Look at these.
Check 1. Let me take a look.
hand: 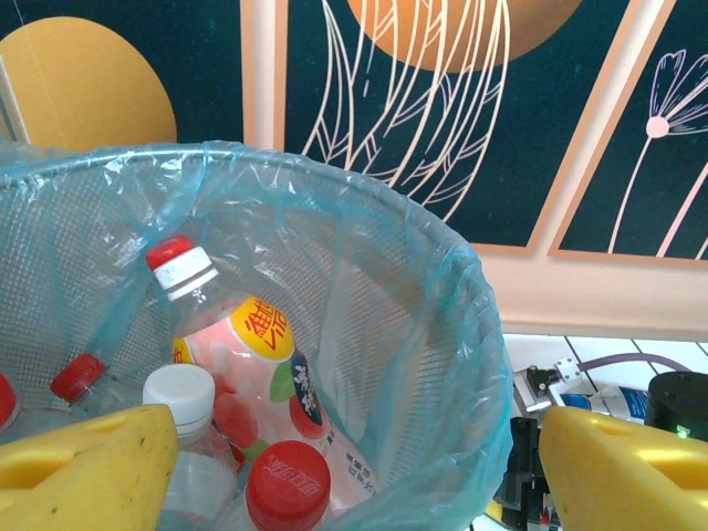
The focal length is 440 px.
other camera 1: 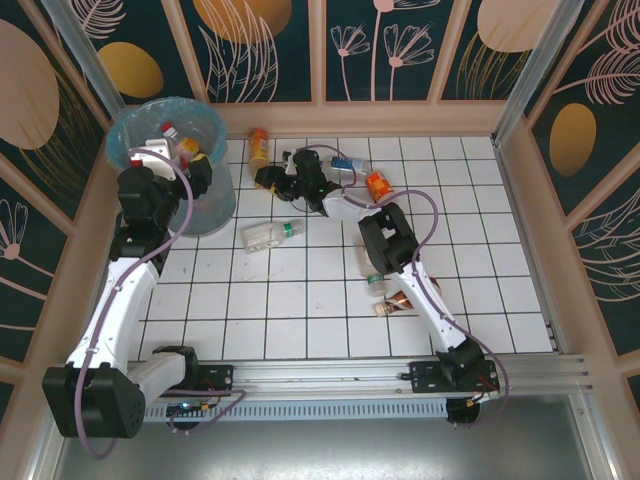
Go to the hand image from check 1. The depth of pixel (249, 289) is 33 cm.
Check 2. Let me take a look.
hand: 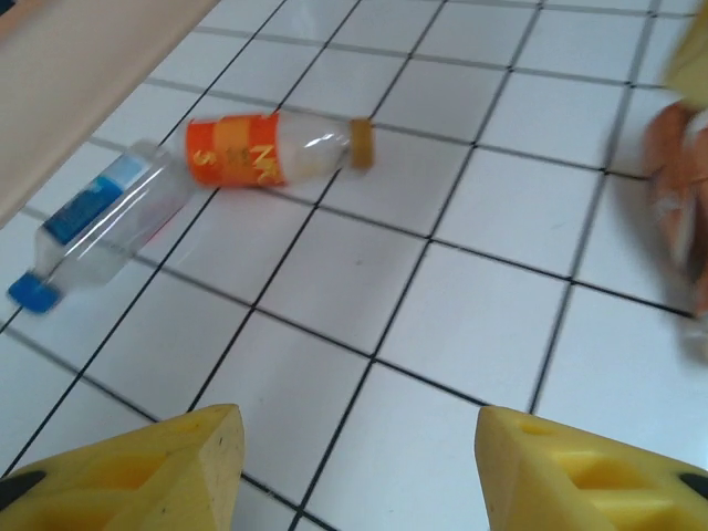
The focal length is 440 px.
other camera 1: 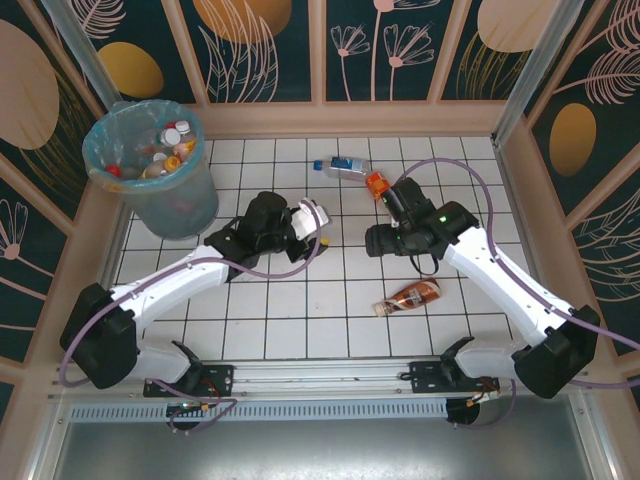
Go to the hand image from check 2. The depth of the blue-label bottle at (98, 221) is 33 cm.
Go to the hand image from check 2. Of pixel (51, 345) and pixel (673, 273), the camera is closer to pixel (673, 273).
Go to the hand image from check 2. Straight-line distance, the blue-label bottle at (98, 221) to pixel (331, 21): 34 cm.
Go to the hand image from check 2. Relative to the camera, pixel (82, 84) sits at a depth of 49 cm.
